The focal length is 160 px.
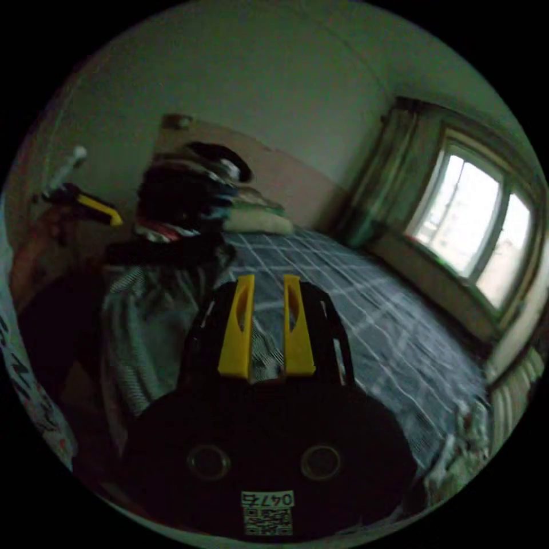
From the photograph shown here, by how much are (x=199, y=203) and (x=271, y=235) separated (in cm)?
77.8

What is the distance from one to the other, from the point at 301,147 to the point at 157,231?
1.765m

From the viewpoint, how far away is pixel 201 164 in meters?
0.651

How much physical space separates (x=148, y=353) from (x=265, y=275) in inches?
25.39

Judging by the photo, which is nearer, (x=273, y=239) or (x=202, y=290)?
(x=202, y=290)

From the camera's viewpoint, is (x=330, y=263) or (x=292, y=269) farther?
(x=330, y=263)

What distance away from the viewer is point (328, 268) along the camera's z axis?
128.7cm

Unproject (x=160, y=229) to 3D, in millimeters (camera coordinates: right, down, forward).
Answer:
(-606, -266, 705)

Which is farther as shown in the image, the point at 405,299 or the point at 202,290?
the point at 405,299

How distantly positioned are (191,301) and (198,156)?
73.7 centimetres

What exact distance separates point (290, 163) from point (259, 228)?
100.4cm

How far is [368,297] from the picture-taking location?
1.141 metres

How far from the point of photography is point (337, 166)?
5.999ft

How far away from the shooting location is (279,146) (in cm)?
139.4

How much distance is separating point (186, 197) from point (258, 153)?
45.13 inches

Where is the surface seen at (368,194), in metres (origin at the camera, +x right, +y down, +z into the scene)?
(1.419, -1.276, 1.995)

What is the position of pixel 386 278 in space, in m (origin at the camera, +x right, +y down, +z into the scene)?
(1.439, -0.005, 1.772)

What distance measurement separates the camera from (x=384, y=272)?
1996mm

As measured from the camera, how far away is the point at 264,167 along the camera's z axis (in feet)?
4.903

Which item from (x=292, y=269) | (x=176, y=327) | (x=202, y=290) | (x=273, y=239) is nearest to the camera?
(x=176, y=327)

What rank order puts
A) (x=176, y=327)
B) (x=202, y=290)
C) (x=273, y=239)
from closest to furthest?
(x=176, y=327)
(x=202, y=290)
(x=273, y=239)

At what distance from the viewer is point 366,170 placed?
1970 millimetres

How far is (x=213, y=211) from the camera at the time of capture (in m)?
0.826
